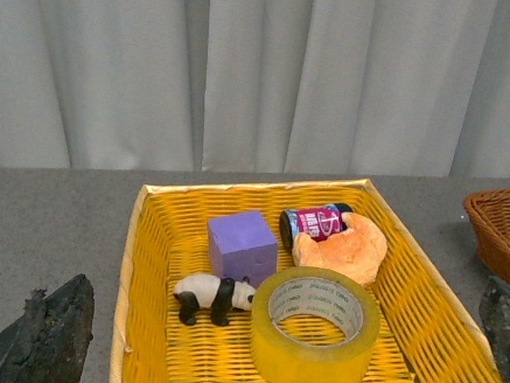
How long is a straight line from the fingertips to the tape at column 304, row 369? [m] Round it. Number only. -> 0.29
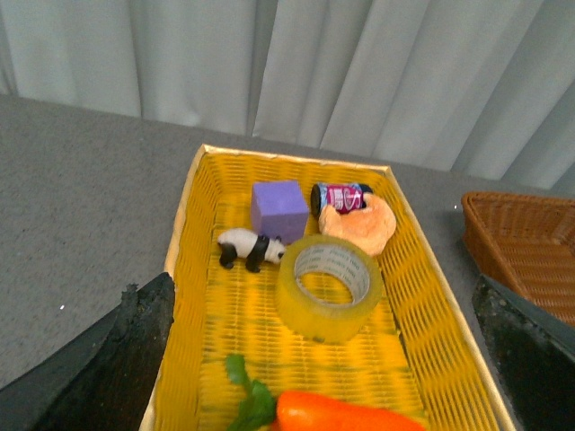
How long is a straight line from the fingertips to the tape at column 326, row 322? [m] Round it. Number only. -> 0.25
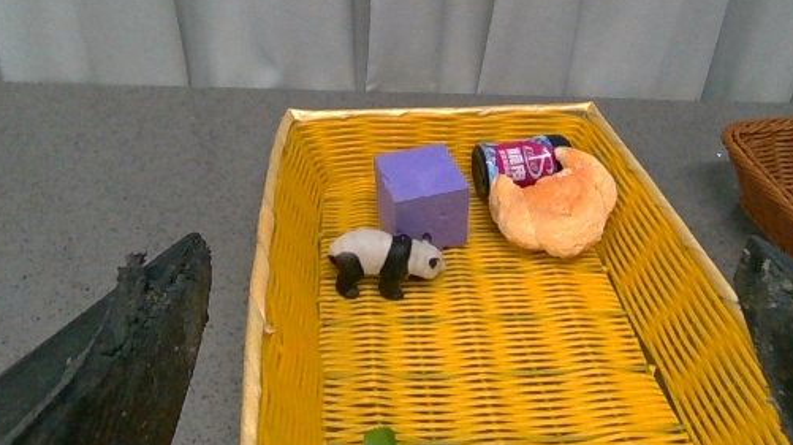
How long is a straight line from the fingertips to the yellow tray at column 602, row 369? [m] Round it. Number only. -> 0.35
